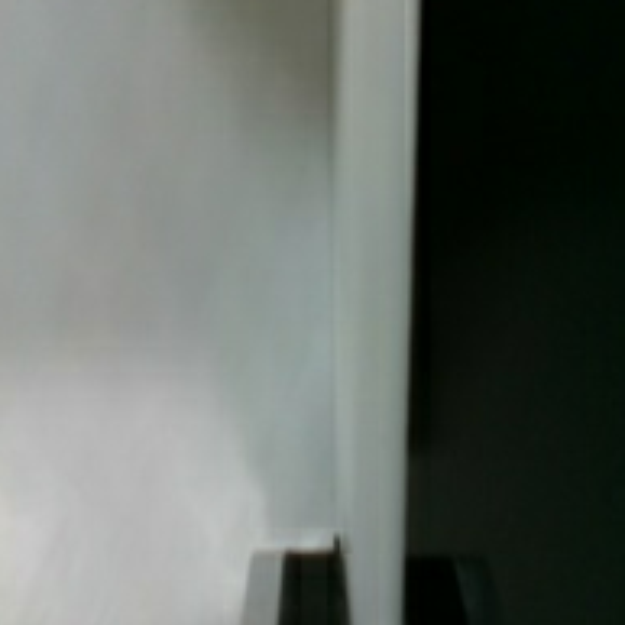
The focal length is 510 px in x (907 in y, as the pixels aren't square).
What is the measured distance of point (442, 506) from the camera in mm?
104

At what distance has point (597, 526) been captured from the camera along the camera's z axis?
10.7 cm

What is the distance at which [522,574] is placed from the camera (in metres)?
0.108

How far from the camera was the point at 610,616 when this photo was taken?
0.366 feet
